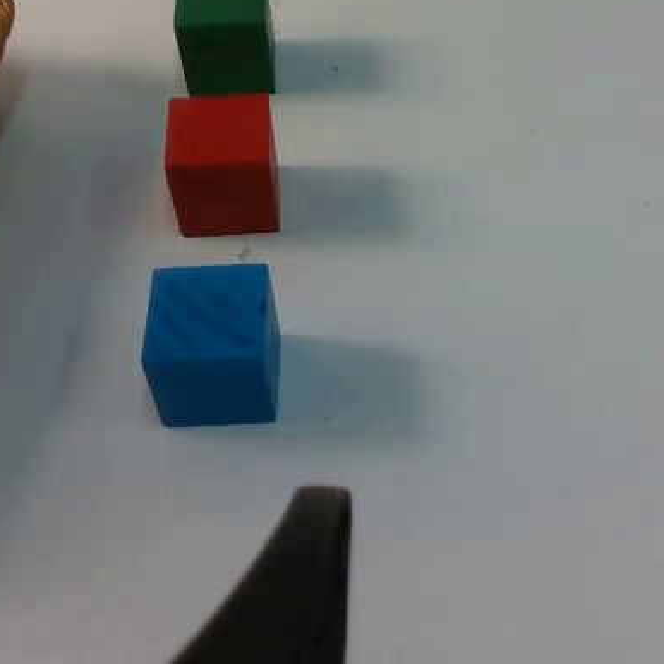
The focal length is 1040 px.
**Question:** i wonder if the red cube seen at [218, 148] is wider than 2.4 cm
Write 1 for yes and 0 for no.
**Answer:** 1

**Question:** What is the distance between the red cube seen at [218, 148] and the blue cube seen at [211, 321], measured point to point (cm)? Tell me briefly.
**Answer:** 10.8 cm or so.

